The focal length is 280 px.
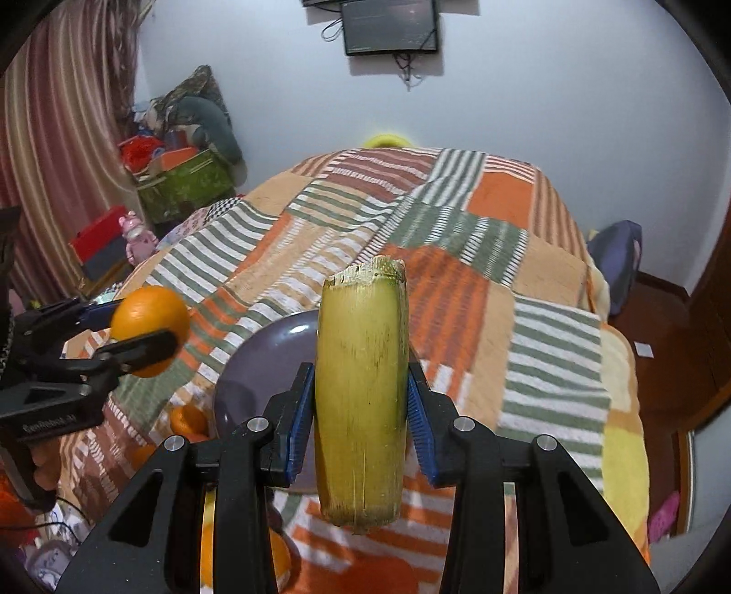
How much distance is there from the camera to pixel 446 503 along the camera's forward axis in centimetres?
16.4

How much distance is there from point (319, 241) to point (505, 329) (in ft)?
0.989

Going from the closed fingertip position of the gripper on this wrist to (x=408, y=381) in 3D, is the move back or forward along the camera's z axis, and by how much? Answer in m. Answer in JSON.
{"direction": "back", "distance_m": 0.024}

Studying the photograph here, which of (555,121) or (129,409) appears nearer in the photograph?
(129,409)

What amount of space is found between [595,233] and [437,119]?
974mm

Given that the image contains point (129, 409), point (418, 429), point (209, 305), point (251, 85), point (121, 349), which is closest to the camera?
point (418, 429)

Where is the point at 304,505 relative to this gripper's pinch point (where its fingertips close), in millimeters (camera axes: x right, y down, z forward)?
(-41, 116, 41)

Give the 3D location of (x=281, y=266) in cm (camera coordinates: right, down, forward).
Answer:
(-11.1, -5.4, 40.1)

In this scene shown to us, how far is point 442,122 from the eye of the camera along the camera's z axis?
1.021 metres

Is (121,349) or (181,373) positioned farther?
(181,373)

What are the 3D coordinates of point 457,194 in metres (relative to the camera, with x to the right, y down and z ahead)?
(0.184, -0.199, 0.469)

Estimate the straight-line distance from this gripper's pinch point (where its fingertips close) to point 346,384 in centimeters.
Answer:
3.4

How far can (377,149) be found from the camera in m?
0.581

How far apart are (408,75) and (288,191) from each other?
0.928 metres

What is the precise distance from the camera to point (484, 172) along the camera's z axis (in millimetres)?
511

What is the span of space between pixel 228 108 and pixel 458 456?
179.7cm

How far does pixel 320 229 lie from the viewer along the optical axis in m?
0.459

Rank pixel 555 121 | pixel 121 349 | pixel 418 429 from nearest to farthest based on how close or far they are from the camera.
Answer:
pixel 418 429
pixel 121 349
pixel 555 121

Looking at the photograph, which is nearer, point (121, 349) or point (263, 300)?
point (121, 349)

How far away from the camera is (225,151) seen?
51.16 inches

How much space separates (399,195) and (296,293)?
0.289m

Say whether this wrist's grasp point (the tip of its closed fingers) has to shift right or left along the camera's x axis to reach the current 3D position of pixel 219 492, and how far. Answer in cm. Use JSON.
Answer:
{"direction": "left", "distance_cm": 3.4}

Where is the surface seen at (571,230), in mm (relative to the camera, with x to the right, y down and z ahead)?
(405, -138, 409)

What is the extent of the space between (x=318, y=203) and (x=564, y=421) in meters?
0.485

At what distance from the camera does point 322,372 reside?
10.4 cm

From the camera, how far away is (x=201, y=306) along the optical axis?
0.332 metres

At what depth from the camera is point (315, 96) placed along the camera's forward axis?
108.7cm
